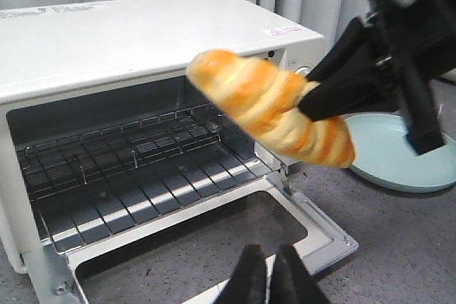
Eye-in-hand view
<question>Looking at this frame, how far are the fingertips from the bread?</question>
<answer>The distance from the fingertips to the bread is 197 mm.</answer>
